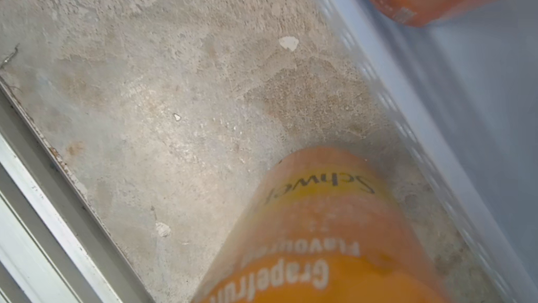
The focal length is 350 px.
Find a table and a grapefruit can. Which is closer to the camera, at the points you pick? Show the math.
Table: at (135, 21), depth ~ 17.6 cm
Grapefruit can: at (309, 272), depth ~ 6.5 cm
Depths: 6.5 < 17.6
Answer: grapefruit can
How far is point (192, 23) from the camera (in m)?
0.177
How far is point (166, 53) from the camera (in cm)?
17.8
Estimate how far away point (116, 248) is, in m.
0.187
